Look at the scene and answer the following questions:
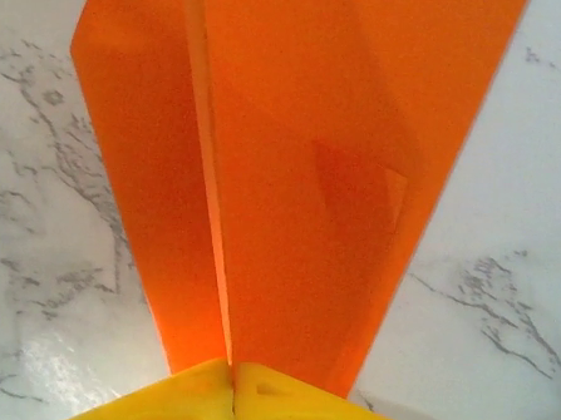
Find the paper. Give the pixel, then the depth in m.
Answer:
(295,143), 0.110 m

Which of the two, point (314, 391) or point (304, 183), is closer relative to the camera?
point (314, 391)

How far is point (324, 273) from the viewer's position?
0.347 feet

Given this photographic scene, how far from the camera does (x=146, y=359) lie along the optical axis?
11.3cm

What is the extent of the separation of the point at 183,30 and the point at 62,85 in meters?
0.036

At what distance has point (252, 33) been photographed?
113 mm

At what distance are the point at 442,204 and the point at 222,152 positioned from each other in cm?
4.9

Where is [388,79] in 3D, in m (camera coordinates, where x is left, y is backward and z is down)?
(-0.023, -0.107, -0.028)

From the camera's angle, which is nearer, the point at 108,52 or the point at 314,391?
the point at 314,391

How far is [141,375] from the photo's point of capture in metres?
0.113

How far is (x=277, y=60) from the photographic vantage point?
11.2 cm

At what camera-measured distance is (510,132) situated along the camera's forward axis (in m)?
0.109

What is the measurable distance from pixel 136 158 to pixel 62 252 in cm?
3.0

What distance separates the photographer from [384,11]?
10.8 centimetres

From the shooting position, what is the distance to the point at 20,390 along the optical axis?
11.6cm

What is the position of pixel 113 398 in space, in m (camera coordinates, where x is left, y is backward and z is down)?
(0.039, -0.113, 0.044)

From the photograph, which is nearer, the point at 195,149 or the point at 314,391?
the point at 314,391

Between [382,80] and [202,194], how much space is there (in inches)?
1.82
